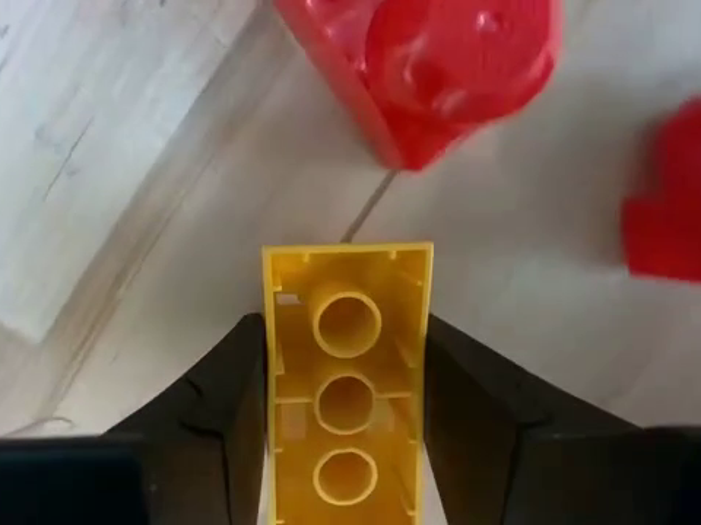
- Does the surface at (x=498, y=430) appear deeper in the image than the surface at (x=411, y=317)? Yes or no?
- no
- What's the 3D distance the surface at (x=541, y=165) to the yellow block seen at (x=346, y=382) (centimetres)?
- approximately 6.7cm
- Give me the depth of the yellow block seen at (x=346, y=382). I need it in centimetres.
- approximately 10.0cm
- Report the point-to-point distance between the surface at (x=498, y=430) and the surface at (x=602, y=41). I need it in centimetres.
- approximately 9.2cm
- depth from camera for the surface at (x=541, y=165)
I need it in centimetres.
- approximately 11.5cm
- Work out how far the surface at (x=324, y=73) is from the camera's viewpoint. I need it in centimetres.
- approximately 9.6cm
